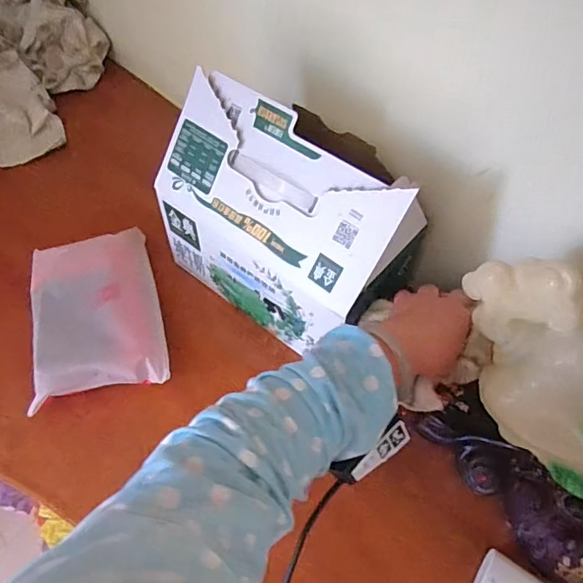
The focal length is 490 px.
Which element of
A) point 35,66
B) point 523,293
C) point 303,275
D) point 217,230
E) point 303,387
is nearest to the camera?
point 303,387

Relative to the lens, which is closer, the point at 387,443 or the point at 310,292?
the point at 387,443

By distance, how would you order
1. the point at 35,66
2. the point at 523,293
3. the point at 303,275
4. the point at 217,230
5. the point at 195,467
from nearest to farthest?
the point at 195,467
the point at 523,293
the point at 303,275
the point at 217,230
the point at 35,66

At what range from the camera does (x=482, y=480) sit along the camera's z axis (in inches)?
19.93

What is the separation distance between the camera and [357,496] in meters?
0.502

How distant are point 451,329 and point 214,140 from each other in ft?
1.028

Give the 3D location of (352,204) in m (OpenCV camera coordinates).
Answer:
(0.058, -0.083, 0.468)

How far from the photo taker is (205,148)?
1.760ft

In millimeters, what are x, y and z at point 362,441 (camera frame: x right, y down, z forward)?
(54, 113, 369)

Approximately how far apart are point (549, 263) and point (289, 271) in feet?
0.804

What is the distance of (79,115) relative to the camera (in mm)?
876

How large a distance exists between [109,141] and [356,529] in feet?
2.426

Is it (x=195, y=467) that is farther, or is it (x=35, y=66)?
(x=35, y=66)

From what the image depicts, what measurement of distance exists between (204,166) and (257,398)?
11.94 inches

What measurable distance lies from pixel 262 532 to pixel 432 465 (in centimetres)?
30.1

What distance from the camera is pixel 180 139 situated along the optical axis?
550 millimetres

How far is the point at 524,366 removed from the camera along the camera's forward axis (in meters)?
0.386

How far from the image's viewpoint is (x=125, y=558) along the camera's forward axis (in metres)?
0.210

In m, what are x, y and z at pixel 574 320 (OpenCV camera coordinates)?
(0.202, 0.021, 0.351)

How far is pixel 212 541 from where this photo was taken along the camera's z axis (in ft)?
0.794

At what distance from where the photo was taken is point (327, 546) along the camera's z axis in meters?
0.484

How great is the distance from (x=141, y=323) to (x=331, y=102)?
13.67 inches

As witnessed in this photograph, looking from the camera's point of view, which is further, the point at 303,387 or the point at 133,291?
the point at 133,291
